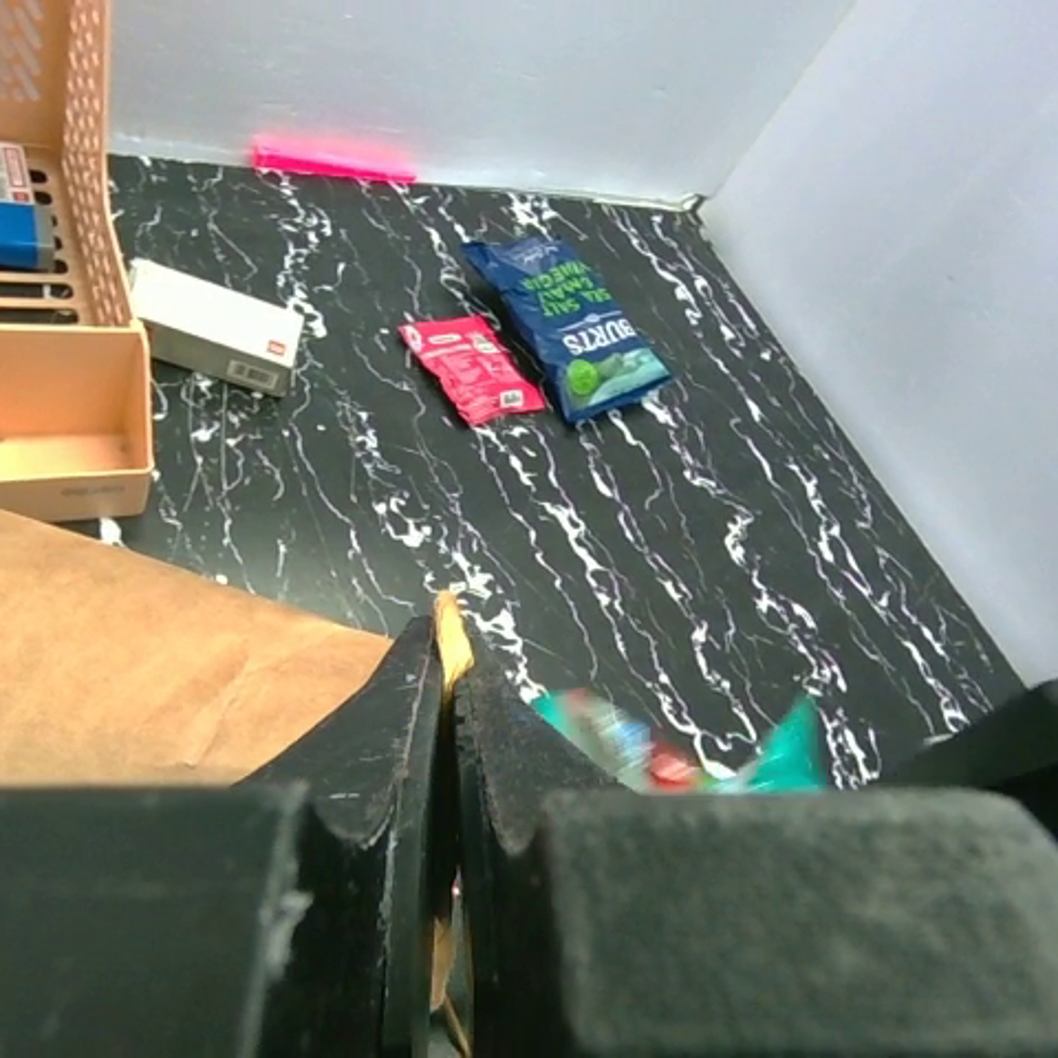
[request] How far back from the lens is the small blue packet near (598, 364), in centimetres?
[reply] 72.5 centimetres
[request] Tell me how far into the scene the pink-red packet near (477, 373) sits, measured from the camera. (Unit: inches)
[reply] 27.0 inches
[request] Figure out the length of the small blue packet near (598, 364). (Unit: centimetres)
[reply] 17.4 centimetres
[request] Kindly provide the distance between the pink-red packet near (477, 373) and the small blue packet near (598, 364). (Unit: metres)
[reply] 0.111 metres
